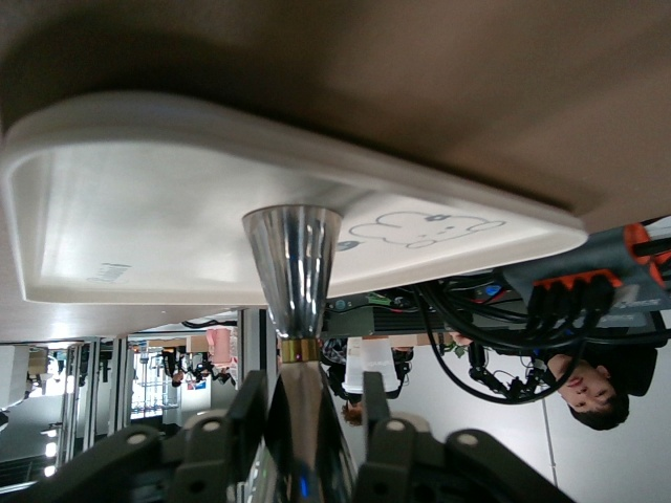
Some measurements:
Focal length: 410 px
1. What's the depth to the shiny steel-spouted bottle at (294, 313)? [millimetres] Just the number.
149
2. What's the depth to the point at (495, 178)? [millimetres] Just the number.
140
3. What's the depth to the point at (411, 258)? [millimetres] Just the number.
260
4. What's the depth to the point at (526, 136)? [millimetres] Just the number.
110
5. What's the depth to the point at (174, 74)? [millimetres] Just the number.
76
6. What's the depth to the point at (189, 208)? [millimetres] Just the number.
136
